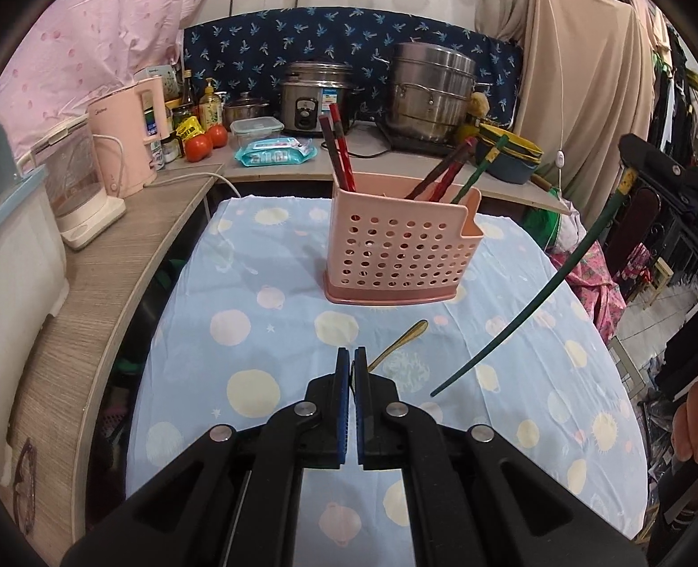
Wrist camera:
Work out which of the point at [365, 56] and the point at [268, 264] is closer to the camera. The point at [268, 264].
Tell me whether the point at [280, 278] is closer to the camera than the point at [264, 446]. No.
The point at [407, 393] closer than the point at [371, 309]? Yes.
